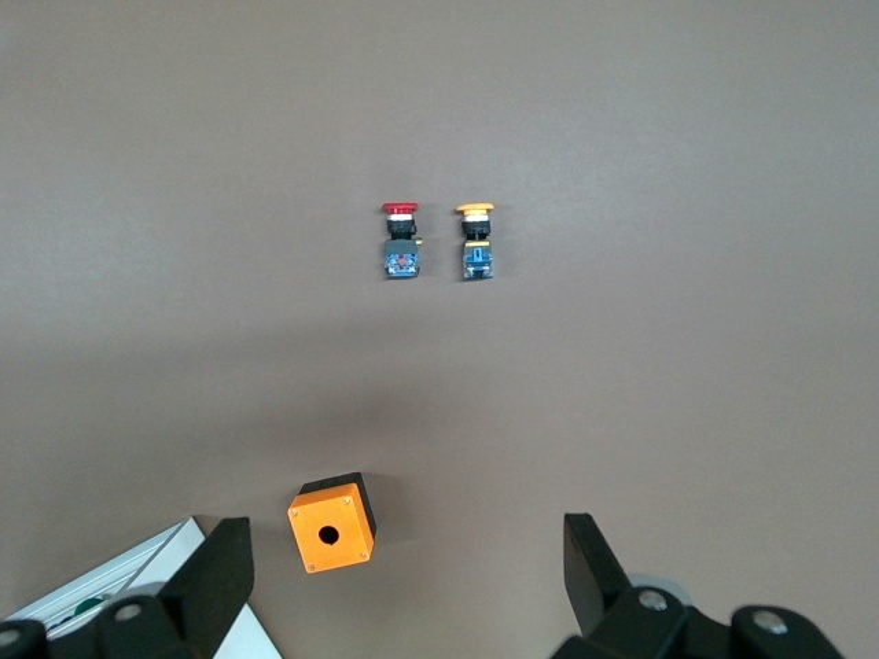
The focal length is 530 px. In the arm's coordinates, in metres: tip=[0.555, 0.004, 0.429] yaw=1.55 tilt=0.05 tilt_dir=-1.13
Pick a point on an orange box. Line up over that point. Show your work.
Orange box: pixel (331, 514)
Going straight down, the gripper lands at: (445, 332)
Error right in the picture ~ -0.122 m
Error up in the picture ~ -0.188 m
Picture right, in the arm's axes = (cos(yaw), sin(yaw)) = (cos(1.55), sin(1.55)) = (0.021, 1.000)
Picture up, in the arm's axes = (-sin(yaw), cos(yaw)) = (-1.000, 0.021)
Move = error right * picture right + error up * picture up = -0.122 * (0.021, 1.000) + (-0.188) * (-1.000, 0.021) = (0.185, -0.126) m
Target = tip + move = (0.555, 0.004) + (0.185, -0.126) = (0.740, -0.122) m
Length of the move = sqrt(0.185**2 + (-0.126)**2) = 0.224 m
Already lined up (within 0.02 m)? 0.224 >= 0.02, so no
